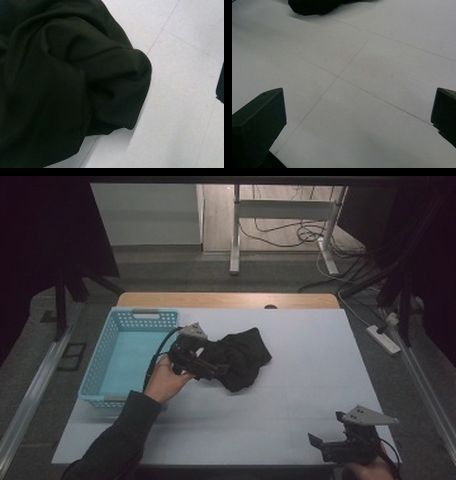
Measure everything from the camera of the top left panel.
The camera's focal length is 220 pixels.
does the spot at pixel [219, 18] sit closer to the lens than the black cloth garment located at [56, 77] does nope
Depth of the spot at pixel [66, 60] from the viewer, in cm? 15.4 cm
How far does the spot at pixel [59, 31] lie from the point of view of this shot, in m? 0.151 m
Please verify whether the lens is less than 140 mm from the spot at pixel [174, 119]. nope
